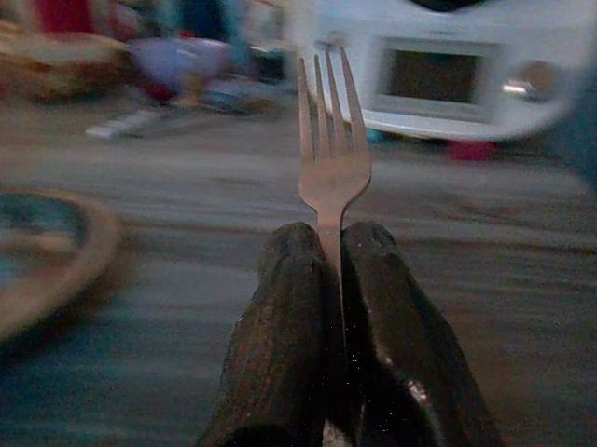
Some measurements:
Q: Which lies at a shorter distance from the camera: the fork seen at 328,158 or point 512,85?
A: That's the fork seen at 328,158.
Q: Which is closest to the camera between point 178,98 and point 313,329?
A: Looks like point 313,329.
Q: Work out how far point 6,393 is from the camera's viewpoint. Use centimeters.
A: Looks like 13.3 centimeters.
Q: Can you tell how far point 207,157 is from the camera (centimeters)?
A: Roughly 32.5 centimeters.
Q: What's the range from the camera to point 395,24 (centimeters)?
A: It's roughly 38.3 centimeters from the lens.
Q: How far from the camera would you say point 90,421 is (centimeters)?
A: 12.6 centimeters from the camera.
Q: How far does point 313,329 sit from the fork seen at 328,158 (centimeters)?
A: Close to 7.0 centimeters.
